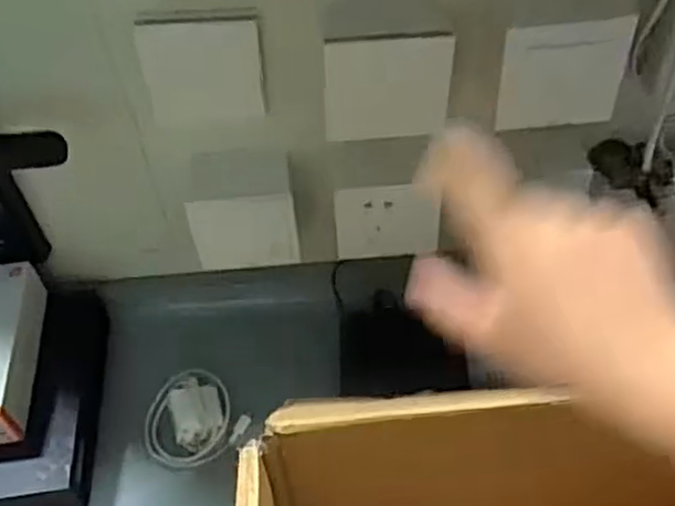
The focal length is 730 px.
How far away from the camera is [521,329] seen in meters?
0.314

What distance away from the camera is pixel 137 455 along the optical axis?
2.112 feet

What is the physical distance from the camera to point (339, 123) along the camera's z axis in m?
0.529

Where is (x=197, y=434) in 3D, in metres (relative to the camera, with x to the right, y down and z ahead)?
(-0.121, 0.157, 0.632)

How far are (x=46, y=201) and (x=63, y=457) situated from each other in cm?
23.9

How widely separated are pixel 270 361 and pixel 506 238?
20.41 inches

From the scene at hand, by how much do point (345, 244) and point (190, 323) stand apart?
0.234 m

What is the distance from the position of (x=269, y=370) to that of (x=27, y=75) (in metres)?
0.379

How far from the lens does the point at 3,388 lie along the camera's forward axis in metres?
0.589

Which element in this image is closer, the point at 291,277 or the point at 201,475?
the point at 201,475

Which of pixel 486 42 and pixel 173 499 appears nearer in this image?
pixel 486 42

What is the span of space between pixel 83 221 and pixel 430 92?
1.241ft

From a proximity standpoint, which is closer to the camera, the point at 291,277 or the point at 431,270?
the point at 431,270

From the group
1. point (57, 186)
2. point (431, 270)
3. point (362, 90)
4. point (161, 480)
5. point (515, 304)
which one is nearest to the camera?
point (515, 304)

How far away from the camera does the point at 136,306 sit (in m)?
0.756

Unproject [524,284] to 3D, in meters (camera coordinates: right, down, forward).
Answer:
(0.080, 0.013, 0.312)

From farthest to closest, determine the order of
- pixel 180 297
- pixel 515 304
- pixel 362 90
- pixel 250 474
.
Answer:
pixel 180 297, pixel 362 90, pixel 250 474, pixel 515 304

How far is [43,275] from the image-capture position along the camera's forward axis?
0.709m

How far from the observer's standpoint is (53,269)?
71.7cm

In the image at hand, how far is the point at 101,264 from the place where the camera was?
2.401ft

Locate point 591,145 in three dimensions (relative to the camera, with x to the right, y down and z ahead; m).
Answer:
(0.218, -0.093, 0.629)

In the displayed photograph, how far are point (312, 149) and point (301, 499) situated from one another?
29.0 cm

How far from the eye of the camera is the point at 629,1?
1.685 ft
